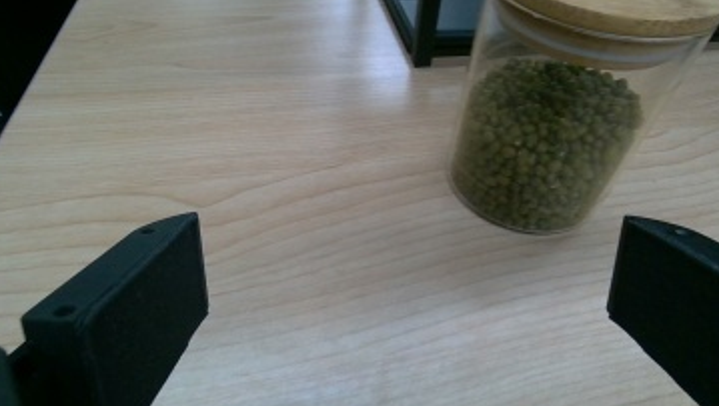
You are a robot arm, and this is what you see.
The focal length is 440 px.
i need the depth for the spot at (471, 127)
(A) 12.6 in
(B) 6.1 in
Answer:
B
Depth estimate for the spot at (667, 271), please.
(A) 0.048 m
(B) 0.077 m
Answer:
B
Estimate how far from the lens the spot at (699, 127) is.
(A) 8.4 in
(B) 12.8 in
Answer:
A
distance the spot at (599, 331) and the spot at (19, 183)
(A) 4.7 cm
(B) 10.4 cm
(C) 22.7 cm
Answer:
C
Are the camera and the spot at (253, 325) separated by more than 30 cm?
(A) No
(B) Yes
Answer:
A
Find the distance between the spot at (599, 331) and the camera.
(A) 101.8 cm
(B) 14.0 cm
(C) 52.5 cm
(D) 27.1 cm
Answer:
B
